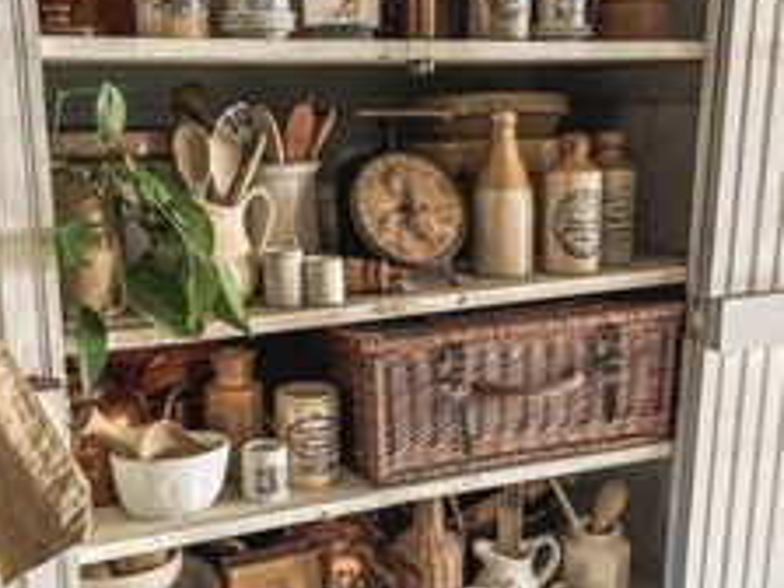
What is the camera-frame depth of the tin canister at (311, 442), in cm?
116.8
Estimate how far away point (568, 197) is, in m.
1.213
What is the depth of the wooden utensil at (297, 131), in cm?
113.6
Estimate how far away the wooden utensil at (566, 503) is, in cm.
140.8
